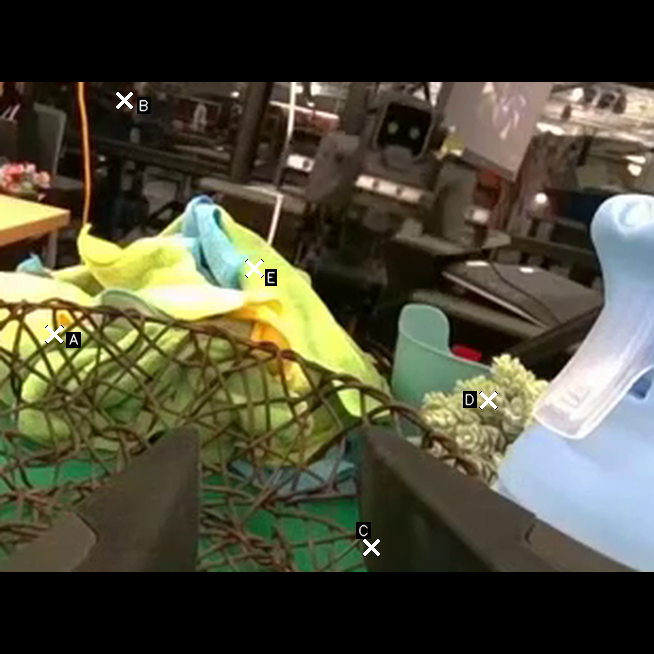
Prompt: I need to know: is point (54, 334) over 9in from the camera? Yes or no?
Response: yes

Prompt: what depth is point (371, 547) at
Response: 3.8in

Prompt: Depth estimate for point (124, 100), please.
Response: 131.9in

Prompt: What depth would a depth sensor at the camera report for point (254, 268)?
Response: 19.6in

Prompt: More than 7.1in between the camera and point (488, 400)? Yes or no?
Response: yes

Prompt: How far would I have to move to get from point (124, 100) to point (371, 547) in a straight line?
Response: 142.0in

